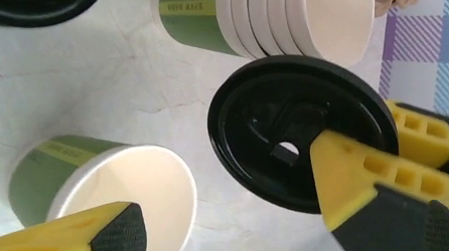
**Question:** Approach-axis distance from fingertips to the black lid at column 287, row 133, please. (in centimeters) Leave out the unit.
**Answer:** 8.7

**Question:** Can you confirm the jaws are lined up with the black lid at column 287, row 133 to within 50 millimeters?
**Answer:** Yep

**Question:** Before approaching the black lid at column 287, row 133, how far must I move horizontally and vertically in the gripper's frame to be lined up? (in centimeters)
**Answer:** 0.2 right, 3.5 down

